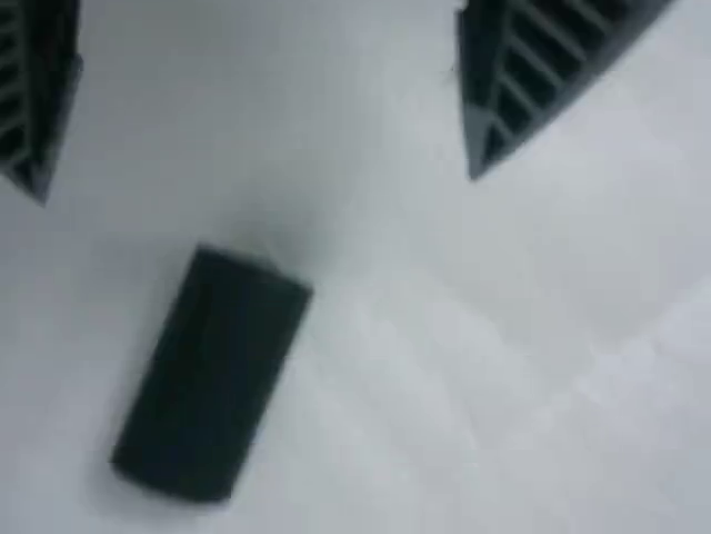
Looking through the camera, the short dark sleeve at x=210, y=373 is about 14.3cm away.
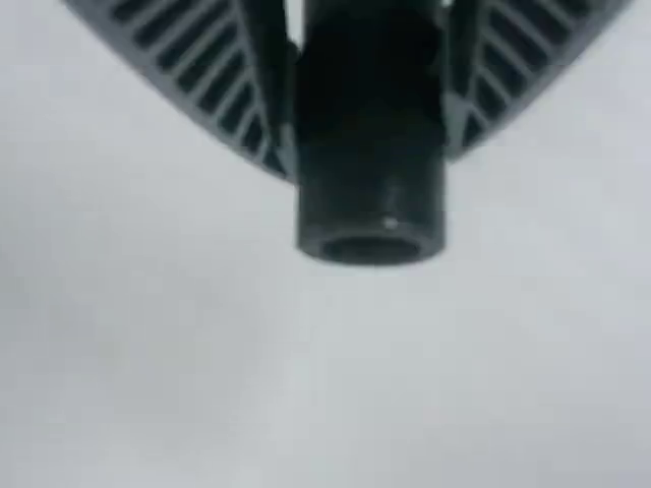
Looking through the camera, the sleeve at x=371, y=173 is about 8.6cm away.
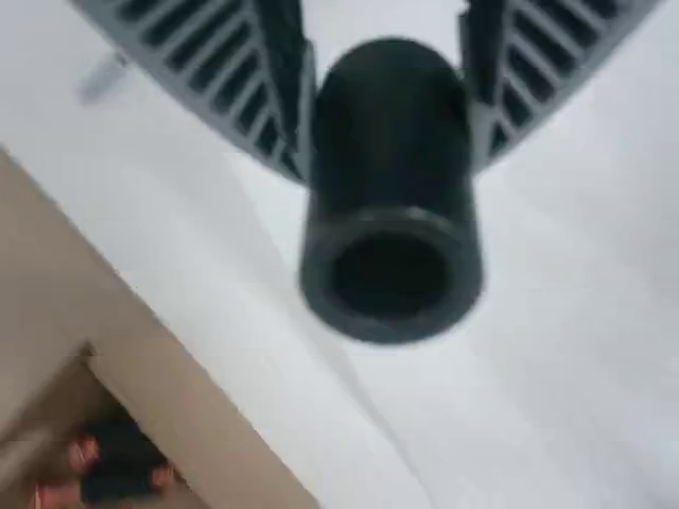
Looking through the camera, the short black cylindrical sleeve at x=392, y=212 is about 8.9cm away.
